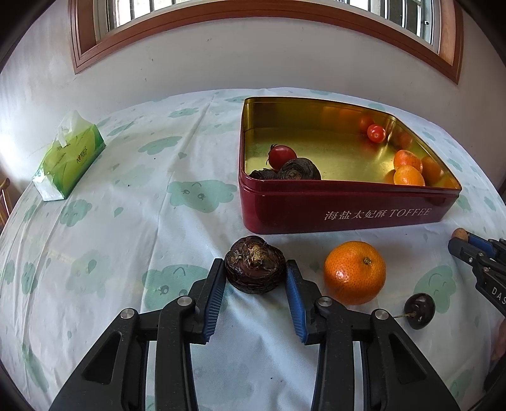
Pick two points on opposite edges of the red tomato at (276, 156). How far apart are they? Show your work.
Actual size ≈ 2.6 cm
Edge pixels: (268, 163), (290, 147)
Size in the image = √((290 - 268)² + (163 - 147)²) = 27 px
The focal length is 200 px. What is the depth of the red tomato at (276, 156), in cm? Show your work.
Distance from the camera = focal length × actual size / size in the image = 200 × 2.6 / 27 = 19.3 cm
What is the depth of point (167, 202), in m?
0.17
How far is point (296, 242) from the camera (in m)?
0.14
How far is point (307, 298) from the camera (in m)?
0.08
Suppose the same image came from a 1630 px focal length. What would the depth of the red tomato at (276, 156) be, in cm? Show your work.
Distance from the camera = focal length × actual size / size in the image = 1630 × 2.6 / 27 = 157.0 cm
